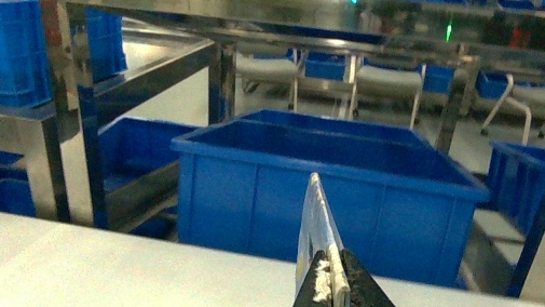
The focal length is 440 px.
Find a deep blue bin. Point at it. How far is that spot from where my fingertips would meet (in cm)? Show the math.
Where the fingertips would meet: pixel (330, 267), depth ≈ 10.0 cm
Deep blue bin: pixel (404, 201), depth ≈ 63.1 cm
Forward = object depth - fingertip depth = 63.1 - 10.0 = 53.1 cm
Right of the fingertips ≈ 15.3 cm
Down from the fingertips ≈ 2.4 cm
Straight-line distance = √(forward² + right² + down²) = √(53.1² + 15.3² + 2.4²) = 55.3 cm
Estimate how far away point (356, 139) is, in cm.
96.9
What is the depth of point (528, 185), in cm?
97.2
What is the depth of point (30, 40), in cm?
66.4
